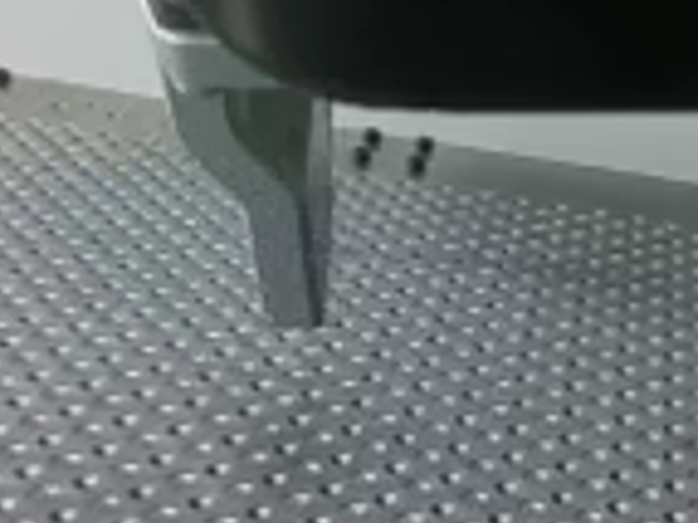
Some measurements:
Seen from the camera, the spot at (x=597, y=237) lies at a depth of 72.6 centimetres.
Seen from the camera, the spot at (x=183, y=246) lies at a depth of 67.5 centimetres.
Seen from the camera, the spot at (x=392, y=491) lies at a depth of 51.6 centimetres.
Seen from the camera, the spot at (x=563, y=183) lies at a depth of 78.3 centimetres.
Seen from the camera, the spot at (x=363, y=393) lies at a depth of 57.4 centimetres.
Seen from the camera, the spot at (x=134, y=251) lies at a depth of 66.8 centimetres.
